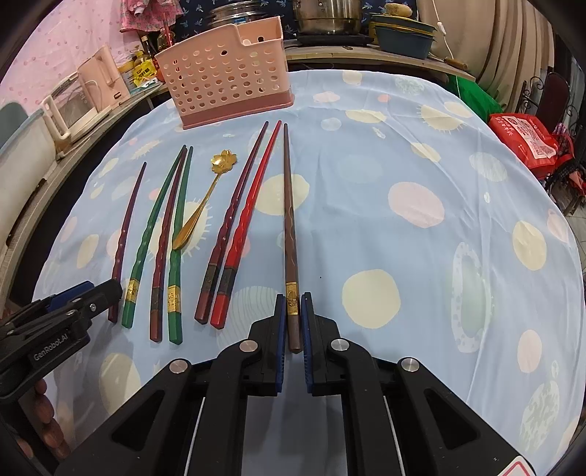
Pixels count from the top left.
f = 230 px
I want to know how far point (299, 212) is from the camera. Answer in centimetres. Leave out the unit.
16.4
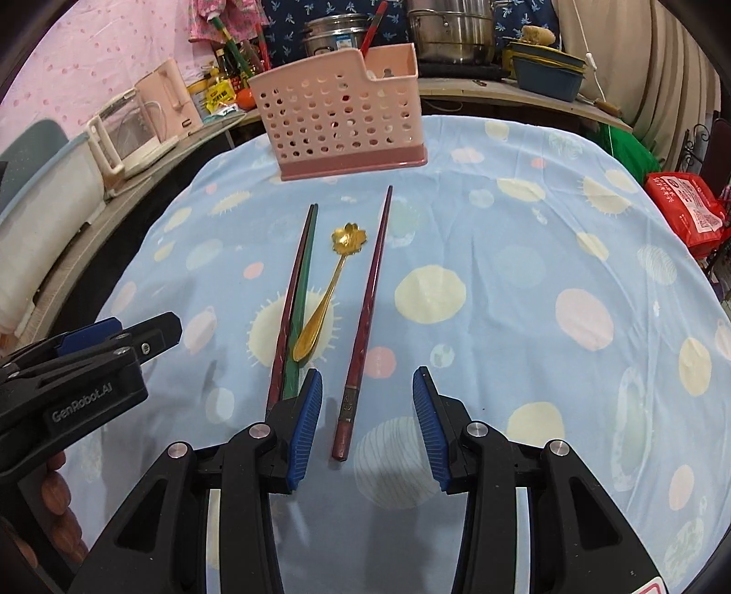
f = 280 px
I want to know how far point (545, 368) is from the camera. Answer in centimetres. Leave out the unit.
13.2
